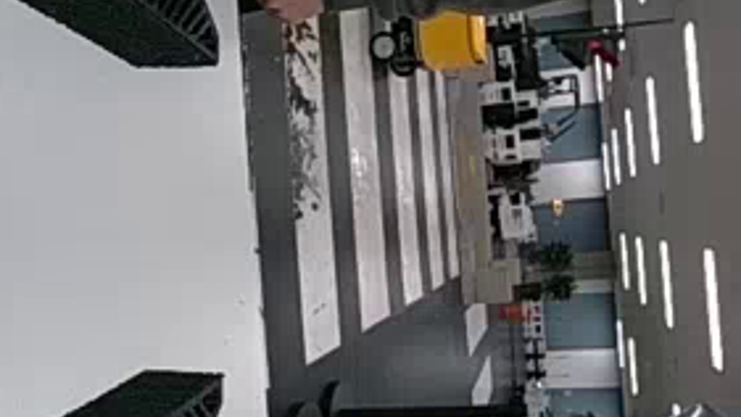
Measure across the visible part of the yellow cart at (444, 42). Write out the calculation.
True size ≈ 76.5 cm
Opposite edges: (370, 50), (485, 38)
Size in the image = √((485 - 370)² + (50 - 38)²) = 116 px
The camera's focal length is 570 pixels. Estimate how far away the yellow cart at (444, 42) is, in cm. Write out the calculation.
Distance = focal length · true size / size in the image = 570 · 76.5 / 116 = 375.9 cm
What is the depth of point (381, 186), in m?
3.69
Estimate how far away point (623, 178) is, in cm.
1049.1
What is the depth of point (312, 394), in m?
2.45
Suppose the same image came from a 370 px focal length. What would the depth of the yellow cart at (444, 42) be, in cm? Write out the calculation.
Distance = focal length · true size / size in the image = 370 · 76.5 / 116 = 244.0 cm
